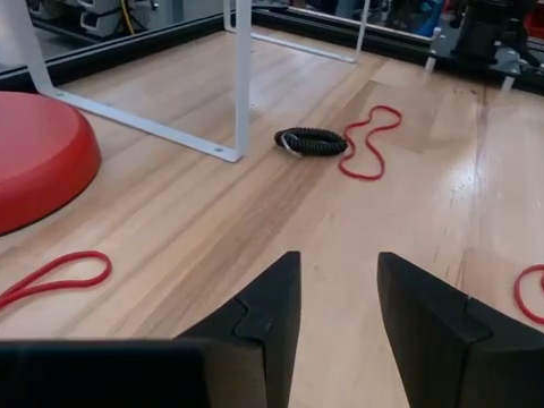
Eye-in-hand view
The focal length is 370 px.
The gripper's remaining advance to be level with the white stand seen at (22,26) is 23.4 cm.
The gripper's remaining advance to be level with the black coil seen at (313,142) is 20.6 cm.
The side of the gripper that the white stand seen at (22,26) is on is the left.
